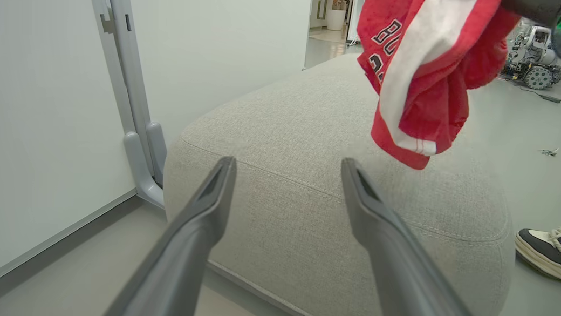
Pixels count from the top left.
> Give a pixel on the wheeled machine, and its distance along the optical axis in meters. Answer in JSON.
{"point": [529, 66], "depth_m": 2.2}
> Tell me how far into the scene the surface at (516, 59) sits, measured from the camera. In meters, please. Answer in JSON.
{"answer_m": 2.3}
